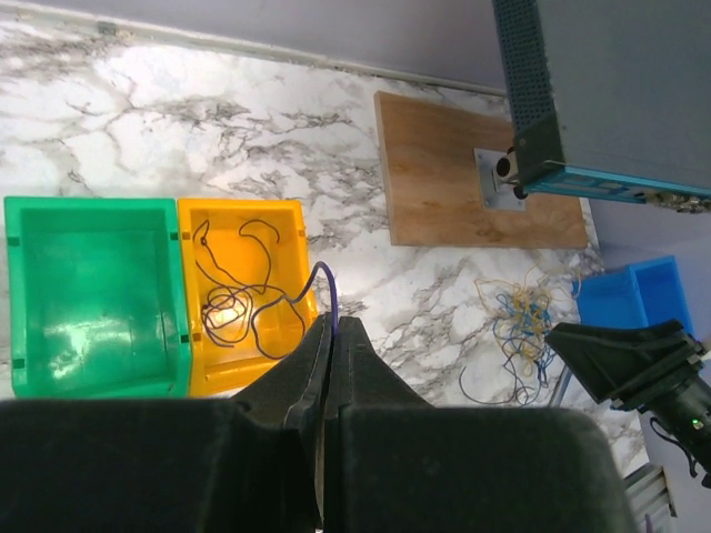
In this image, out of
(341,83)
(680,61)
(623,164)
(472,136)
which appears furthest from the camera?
(472,136)

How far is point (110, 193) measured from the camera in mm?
427

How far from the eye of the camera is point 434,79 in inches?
27.22

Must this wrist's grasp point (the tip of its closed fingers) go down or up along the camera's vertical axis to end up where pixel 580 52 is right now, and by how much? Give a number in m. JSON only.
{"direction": "up", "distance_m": 0.193}

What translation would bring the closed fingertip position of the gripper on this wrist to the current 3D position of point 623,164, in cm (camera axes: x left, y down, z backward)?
(-21.6, -10.3, -19.1)

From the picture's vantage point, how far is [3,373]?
362mm

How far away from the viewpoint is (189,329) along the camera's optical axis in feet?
1.207

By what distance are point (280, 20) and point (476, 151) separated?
34.8cm

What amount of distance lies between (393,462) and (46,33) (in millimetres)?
558

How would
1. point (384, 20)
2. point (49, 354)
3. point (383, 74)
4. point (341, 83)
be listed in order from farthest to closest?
point (383, 74)
point (341, 83)
point (384, 20)
point (49, 354)

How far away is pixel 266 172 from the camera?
0.516m

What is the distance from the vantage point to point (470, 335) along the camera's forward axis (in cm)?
63.5

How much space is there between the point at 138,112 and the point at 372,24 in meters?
0.306

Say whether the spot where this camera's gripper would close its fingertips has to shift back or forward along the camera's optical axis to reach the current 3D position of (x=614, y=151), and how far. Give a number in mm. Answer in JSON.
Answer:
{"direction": "forward", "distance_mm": 189}

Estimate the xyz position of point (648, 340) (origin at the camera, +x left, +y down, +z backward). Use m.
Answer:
(-0.275, 0.065, -0.409)

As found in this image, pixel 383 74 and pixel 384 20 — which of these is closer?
pixel 384 20

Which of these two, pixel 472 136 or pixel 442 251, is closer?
pixel 442 251

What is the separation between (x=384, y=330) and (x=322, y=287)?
10.2 centimetres

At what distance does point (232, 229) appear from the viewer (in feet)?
1.561

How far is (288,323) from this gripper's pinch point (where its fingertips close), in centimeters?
33.0

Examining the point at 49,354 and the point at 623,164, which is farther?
the point at 49,354

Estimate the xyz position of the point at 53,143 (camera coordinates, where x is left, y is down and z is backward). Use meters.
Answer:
(0.290, -0.122, -0.410)

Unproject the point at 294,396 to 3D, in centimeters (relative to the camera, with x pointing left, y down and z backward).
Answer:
(1.2, 2.3, -7.9)

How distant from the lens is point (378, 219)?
0.588m

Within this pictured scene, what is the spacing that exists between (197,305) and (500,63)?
0.609 m

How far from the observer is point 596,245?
840 mm

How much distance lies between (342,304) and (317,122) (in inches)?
9.39
